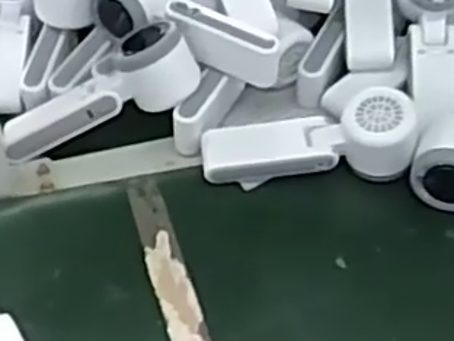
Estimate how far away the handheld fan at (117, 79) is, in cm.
68.9
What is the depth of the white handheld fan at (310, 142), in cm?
67.7
